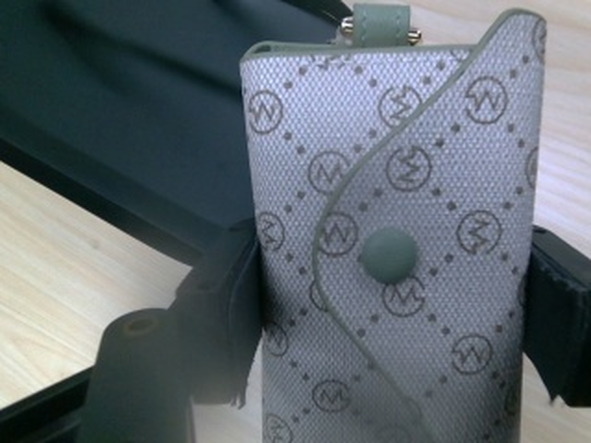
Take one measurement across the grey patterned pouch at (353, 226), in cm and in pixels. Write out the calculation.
Physical span ≈ 5.4 cm
Opposite edges: (257, 226), (530, 226)
Apparent span = 530 - 257 = 273 px
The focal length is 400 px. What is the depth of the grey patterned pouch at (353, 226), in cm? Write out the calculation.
Distance from the camera = focal length * physical span / apparent span = 400 * 5.4 / 273 = 7.9 cm
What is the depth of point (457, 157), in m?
0.07
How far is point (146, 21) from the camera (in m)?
0.23
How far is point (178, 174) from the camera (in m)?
0.23
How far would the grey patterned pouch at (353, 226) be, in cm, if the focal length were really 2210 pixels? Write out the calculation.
Distance from the camera = focal length * physical span / apparent span = 2210 * 5.4 / 273 = 43.7 cm
